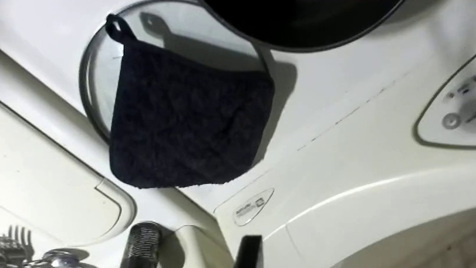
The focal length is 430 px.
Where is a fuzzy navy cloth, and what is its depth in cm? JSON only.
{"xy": [191, 107], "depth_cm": 38.6}
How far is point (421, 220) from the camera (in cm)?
48.8
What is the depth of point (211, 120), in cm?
40.2
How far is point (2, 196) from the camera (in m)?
0.473
